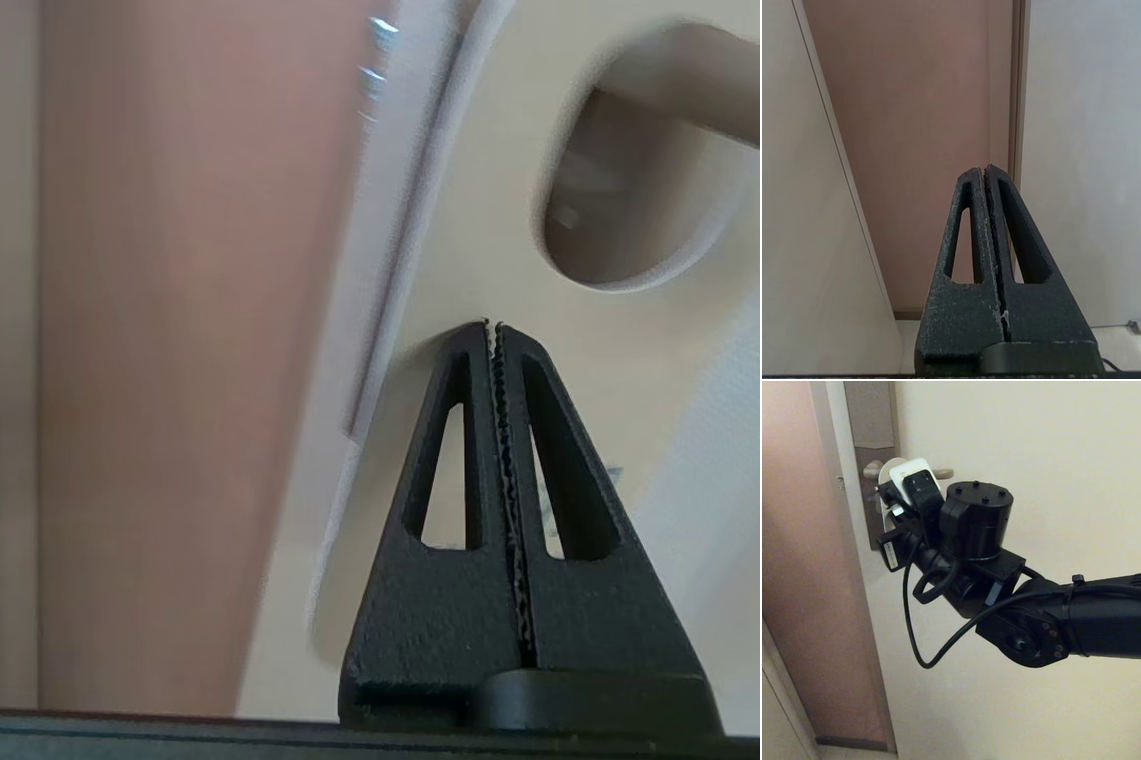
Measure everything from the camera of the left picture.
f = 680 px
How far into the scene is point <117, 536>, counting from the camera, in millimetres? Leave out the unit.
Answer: 565
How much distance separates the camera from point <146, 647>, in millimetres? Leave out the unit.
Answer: 584
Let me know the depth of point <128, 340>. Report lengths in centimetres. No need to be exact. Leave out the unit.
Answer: 48
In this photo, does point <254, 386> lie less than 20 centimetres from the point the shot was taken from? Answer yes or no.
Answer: No.
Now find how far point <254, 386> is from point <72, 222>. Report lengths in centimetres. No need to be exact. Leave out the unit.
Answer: 20
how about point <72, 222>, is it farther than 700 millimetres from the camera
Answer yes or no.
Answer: No.
